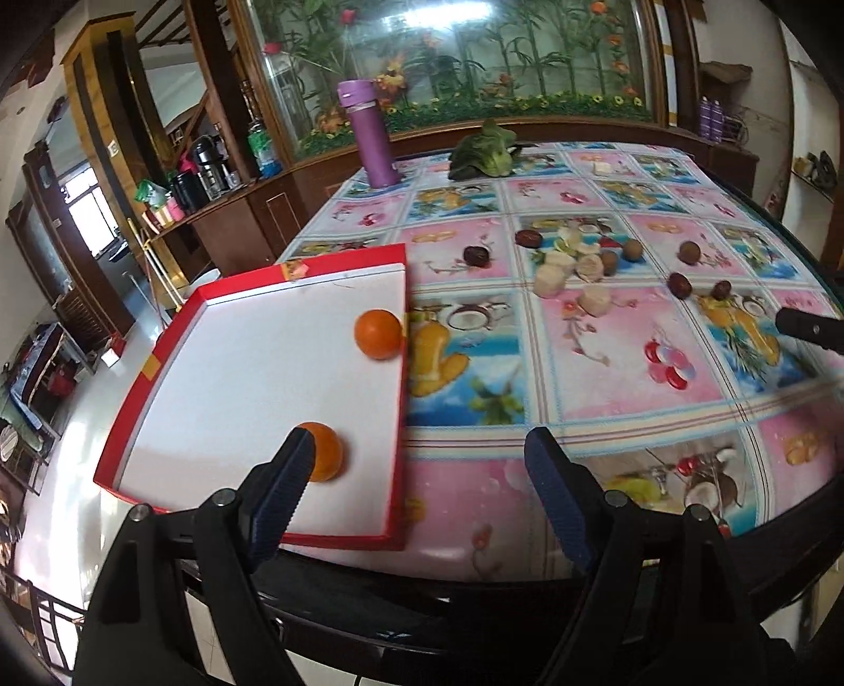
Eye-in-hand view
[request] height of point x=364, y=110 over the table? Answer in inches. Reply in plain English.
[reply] Measured up from the table, point x=364, y=110 is at 6.2 inches.
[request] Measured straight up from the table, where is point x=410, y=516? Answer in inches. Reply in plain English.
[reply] Point x=410, y=516 is 0.0 inches above the table.
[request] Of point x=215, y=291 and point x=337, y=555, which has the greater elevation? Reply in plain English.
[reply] The one that's higher is point x=215, y=291.
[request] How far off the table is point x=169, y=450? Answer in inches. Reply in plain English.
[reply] Point x=169, y=450 is 0.6 inches above the table.
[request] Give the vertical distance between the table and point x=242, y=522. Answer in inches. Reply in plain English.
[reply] Point x=242, y=522 is 4.0 inches above the table.
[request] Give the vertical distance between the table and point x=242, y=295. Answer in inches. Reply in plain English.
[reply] Relative to the table, the height of point x=242, y=295 is 0.7 inches.
